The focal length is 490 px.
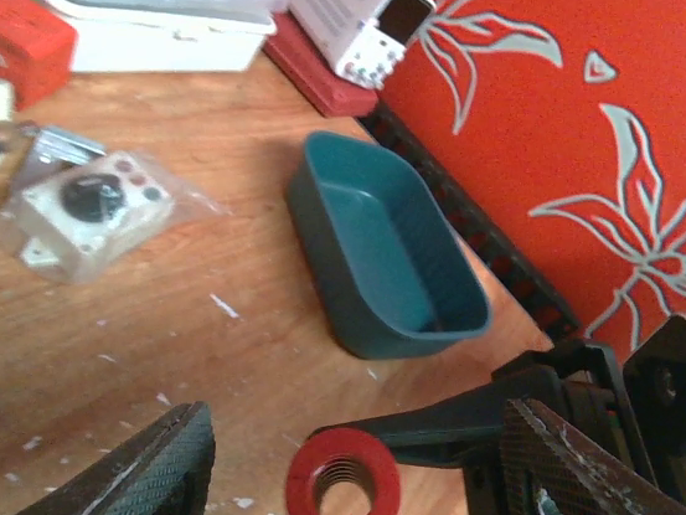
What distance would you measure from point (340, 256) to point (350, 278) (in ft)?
0.077

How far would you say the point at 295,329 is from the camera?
1.340ft

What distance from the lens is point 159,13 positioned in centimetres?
45.0

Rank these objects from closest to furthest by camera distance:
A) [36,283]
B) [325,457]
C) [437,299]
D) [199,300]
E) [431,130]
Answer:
[325,457]
[36,283]
[199,300]
[437,299]
[431,130]

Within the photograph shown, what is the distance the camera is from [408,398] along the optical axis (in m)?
0.430

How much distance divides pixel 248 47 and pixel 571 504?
601 millimetres

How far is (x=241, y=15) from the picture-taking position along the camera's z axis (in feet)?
1.736

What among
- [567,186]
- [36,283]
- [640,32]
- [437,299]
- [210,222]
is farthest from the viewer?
[567,186]

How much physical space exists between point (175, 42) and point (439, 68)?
0.384 m

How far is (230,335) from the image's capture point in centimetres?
36.9

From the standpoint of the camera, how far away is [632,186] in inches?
23.66

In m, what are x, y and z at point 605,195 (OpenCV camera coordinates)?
(0.344, -0.081, 0.621)

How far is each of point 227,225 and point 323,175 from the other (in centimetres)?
14.5

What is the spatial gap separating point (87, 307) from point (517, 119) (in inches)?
22.73

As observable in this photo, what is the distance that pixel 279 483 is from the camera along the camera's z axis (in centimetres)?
32.1

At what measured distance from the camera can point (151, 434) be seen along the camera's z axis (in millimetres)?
76

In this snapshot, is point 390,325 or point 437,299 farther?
point 437,299

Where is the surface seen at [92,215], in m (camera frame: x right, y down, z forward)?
(-0.161, -0.027, 0.312)

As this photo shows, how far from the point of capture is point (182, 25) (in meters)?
0.474

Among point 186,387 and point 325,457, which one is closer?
point 325,457

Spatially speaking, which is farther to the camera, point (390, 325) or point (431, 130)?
point (431, 130)

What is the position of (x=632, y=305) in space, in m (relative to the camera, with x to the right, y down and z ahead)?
(0.389, 0.065, 0.639)

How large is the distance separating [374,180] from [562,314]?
0.329m
